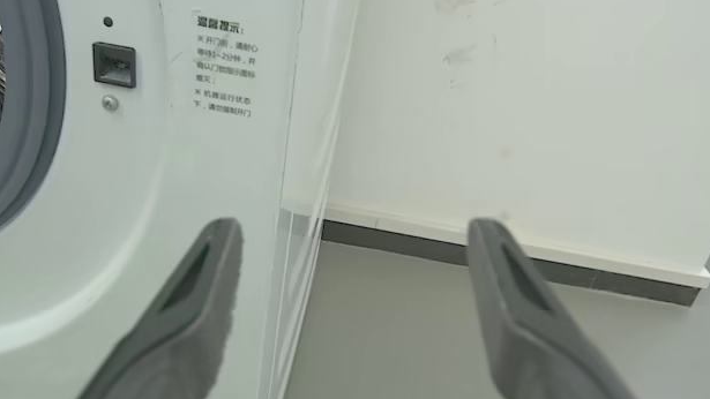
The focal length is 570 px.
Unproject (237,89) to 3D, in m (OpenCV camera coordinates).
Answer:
(-0.060, -0.056, 0.289)

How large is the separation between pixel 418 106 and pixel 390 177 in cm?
13.7

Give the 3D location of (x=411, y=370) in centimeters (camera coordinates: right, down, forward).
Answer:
(8.1, 24.6, 81.8)

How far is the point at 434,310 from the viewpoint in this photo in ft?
3.094

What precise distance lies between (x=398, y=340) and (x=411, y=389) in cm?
9.5

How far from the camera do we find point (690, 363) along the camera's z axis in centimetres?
91.6

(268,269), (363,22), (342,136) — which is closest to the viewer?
(268,269)

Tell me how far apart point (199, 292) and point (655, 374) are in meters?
0.961

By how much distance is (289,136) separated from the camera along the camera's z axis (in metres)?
0.308

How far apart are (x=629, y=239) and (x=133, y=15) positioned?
92.9cm

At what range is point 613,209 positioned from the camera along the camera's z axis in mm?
970

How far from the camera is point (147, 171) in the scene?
332mm

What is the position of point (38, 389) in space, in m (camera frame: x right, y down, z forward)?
(-0.236, 0.142, 0.418)

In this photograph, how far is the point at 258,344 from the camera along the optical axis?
0.374m

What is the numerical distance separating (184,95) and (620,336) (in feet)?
2.906

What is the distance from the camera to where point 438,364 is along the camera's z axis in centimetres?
83.8

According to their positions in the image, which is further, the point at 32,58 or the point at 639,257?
the point at 639,257

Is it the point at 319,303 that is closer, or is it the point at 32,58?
the point at 32,58

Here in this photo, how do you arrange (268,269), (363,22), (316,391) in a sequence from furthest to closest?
(363,22) → (316,391) → (268,269)

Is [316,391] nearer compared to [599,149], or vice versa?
[316,391]

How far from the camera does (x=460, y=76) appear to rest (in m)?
0.896

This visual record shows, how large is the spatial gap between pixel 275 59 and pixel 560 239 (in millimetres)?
843

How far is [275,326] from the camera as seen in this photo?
0.416 metres
